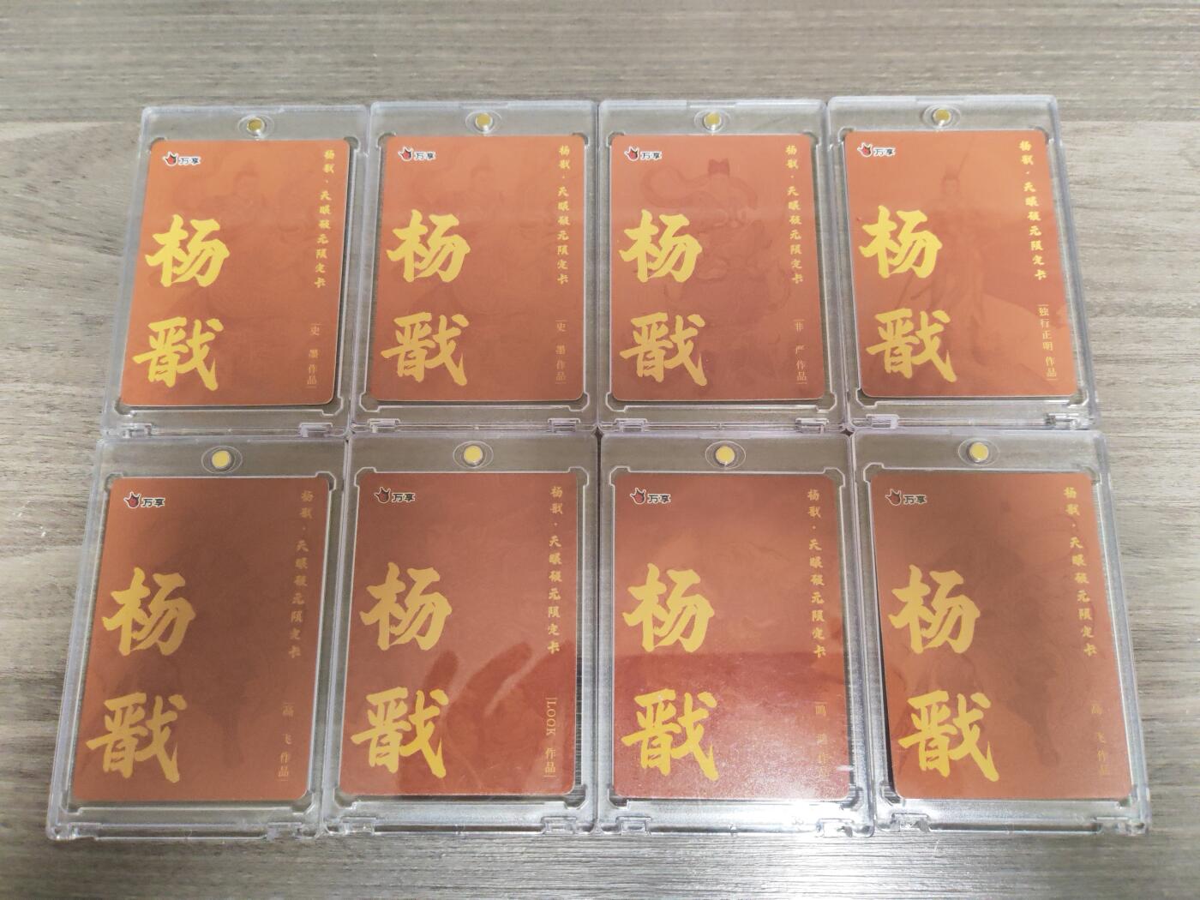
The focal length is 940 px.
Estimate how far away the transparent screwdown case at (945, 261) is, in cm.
28.5
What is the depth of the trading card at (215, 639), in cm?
26.0
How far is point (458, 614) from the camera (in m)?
0.26
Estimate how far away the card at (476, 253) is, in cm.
28.6
